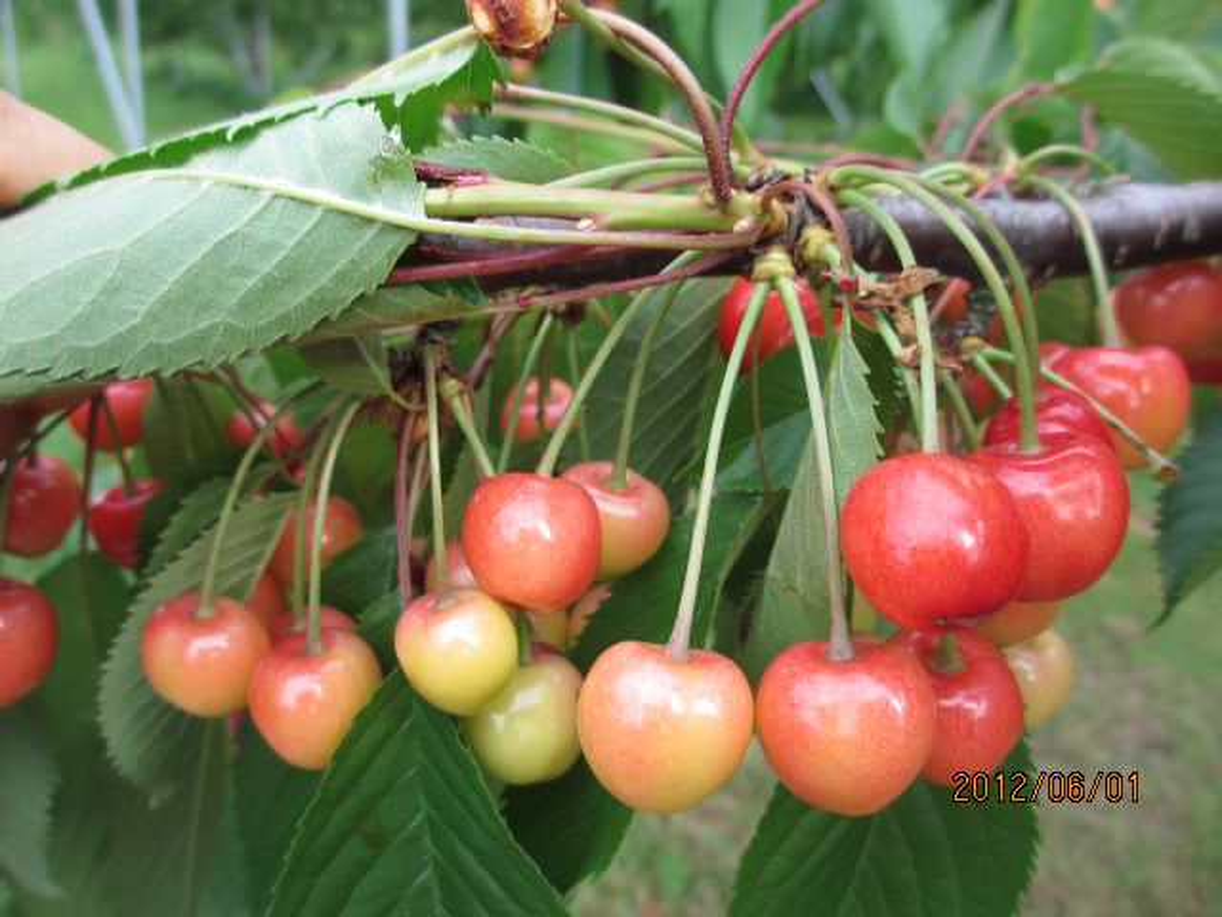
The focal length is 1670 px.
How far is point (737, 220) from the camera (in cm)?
22.6
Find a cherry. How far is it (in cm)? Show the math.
Location: (932, 541)
Edges: (844, 505), (1022, 577)
Size in pixels = √((1022 − 844)² + (577 − 505)²) = 192 px
True size ≈ 2.2 cm
Distance = focal length × true size ÷ size in pixels = 1670 × 2.2 ÷ 192 = 19.1 cm
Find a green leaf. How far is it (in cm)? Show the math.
Location: (126, 684)
Edges: (123, 772), (252, 501)
Size in pixels = √((252 − 123)² + (772 − 501)²) = 300 px
True size ≈ 4.6 cm
Distance = focal length × true size ÷ size in pixels = 1670 × 4.6 ÷ 300 = 25.6 cm
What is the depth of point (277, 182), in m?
0.205
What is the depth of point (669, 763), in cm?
19.2
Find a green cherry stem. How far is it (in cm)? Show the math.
Location: (825, 472)
Edges: (787, 258), (848, 660)
Size in pixels = √((848 − 787)² + (660 − 258)²) = 407 px
True size ≈ 4.8 cm
Distance = focal length × true size ÷ size in pixels = 1670 × 4.8 ÷ 407 = 19.7 cm
